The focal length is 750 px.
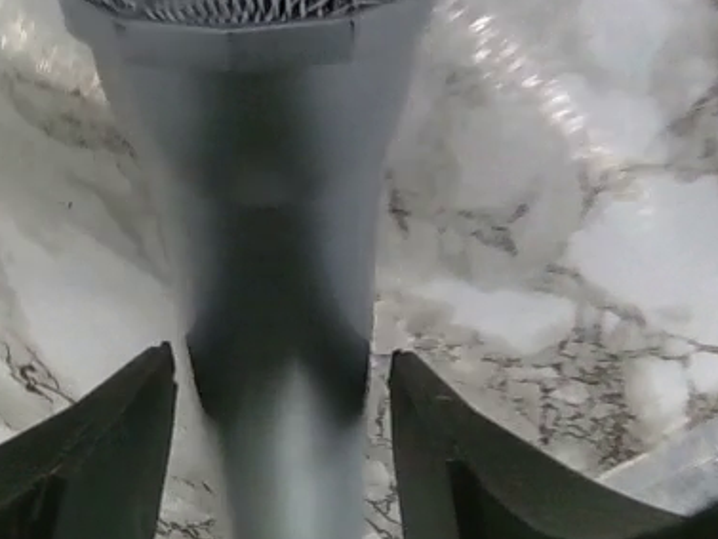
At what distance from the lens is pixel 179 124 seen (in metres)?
0.114

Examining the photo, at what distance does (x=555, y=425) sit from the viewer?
199 mm

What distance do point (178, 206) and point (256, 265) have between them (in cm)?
1.7

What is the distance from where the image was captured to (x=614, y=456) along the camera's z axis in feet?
0.683

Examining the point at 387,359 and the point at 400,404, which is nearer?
the point at 400,404

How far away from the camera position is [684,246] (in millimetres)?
171

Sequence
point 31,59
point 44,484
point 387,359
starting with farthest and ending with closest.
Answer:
point 387,359
point 31,59
point 44,484

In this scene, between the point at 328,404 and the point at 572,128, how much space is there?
0.074 meters

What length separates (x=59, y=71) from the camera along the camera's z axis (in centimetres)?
13.2

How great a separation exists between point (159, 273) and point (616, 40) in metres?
0.102

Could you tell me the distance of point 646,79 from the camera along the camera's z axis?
147 mm

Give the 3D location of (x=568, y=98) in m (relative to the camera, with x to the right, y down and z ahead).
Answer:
(0.040, -0.033, 0.147)

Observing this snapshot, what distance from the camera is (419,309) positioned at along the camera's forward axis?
0.172 metres

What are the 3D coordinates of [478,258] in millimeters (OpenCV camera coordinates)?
(26, -3, 166)

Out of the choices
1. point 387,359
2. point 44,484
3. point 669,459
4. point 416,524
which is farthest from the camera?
point 669,459

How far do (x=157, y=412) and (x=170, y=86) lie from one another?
0.182 ft

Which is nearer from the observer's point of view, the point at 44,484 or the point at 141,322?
the point at 44,484

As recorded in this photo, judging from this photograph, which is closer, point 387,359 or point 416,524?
point 416,524

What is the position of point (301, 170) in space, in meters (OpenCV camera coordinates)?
(-0.009, -0.016, 0.119)

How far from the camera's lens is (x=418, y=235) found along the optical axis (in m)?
0.161

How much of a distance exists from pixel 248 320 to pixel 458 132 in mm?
55

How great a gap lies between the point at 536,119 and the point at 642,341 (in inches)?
2.71

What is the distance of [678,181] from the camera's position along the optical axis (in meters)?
0.161
